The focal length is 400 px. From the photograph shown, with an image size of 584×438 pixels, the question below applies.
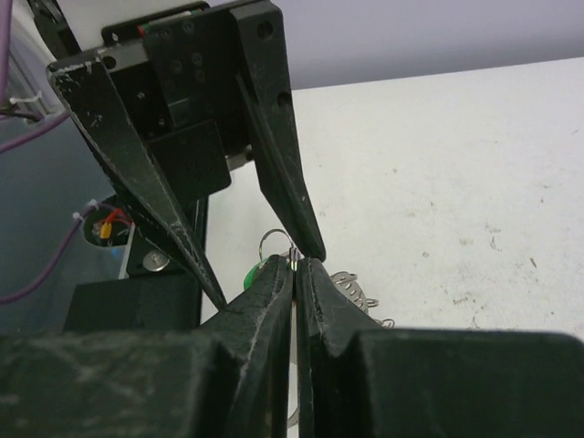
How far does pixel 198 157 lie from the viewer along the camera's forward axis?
21.4 centimetres

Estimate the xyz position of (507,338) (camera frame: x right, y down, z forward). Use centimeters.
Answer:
(1.9, 1.0, 3.4)

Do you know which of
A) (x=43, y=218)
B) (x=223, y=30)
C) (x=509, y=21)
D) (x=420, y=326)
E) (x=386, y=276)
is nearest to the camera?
(x=223, y=30)

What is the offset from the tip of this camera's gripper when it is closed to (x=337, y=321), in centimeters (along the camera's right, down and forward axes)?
(0.9, 0.4, -6.3)

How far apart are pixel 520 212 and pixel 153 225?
1.381 ft

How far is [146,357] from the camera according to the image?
0.109 feet

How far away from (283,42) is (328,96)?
1.601 feet

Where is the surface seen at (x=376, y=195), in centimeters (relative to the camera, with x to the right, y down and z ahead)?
(10.5, -2.9, 48.8)

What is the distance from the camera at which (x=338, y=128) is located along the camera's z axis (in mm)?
587

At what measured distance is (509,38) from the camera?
26.60 inches

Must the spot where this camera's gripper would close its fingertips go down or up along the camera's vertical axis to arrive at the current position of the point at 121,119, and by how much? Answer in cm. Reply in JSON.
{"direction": "up", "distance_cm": 5.9}

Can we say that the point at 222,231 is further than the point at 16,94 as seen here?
No

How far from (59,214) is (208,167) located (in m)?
0.380

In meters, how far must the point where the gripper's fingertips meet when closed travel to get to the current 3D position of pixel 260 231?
0.318

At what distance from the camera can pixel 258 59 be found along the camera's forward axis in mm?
178

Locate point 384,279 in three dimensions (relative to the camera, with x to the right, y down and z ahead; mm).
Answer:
(96, 63, 407)

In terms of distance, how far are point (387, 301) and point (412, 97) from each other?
1.246 feet

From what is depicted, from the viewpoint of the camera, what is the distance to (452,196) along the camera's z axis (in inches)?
18.79

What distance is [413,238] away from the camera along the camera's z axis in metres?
0.439

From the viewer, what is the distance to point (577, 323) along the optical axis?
14.06 inches

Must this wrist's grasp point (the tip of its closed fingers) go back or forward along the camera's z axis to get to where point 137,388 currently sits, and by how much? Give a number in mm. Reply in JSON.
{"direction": "back", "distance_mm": 118}

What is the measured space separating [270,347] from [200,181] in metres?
0.161

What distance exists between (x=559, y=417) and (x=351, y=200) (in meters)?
0.462

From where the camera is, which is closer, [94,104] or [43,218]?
[94,104]

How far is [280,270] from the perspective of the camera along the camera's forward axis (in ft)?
0.428

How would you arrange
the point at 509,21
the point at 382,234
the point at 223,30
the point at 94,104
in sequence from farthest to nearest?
the point at 509,21 > the point at 382,234 > the point at 223,30 > the point at 94,104

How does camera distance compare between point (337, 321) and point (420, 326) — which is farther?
point (420, 326)
